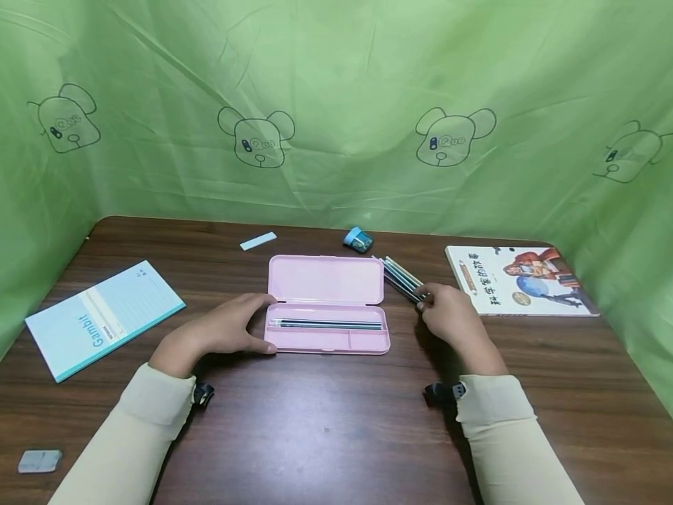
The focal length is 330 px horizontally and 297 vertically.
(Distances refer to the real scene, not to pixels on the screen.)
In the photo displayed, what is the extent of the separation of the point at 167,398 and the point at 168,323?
19.9 cm

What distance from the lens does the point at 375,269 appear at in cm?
58.6

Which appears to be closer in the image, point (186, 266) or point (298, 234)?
point (186, 266)

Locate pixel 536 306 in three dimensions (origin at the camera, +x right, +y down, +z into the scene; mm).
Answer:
(356, 108, 637)

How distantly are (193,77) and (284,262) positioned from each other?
33.7cm

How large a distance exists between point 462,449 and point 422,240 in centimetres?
41.3

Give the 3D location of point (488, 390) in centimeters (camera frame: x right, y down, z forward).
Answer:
(17.9, 18.4, 41.6)

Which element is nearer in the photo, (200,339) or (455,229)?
(200,339)

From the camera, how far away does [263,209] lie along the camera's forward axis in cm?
65.1

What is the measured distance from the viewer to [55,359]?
44.2cm

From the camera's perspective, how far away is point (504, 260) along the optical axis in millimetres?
706

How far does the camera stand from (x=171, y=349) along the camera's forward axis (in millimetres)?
373

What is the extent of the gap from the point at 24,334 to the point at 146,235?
0.893ft

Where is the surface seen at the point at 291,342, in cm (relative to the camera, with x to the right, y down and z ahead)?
(-7.2, 15.8, 51.0)

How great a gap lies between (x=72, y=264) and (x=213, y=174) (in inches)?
13.19

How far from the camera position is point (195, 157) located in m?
0.551

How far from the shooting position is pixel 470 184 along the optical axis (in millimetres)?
638

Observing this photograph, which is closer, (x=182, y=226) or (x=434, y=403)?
(x=434, y=403)

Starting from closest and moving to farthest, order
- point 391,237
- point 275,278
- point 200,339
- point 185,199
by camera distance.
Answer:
point 200,339
point 275,278
point 185,199
point 391,237

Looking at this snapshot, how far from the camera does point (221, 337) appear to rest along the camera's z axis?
0.408m

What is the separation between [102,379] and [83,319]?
0.123 meters

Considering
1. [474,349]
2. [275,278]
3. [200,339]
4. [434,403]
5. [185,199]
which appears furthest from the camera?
[185,199]

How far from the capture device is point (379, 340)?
54.0cm
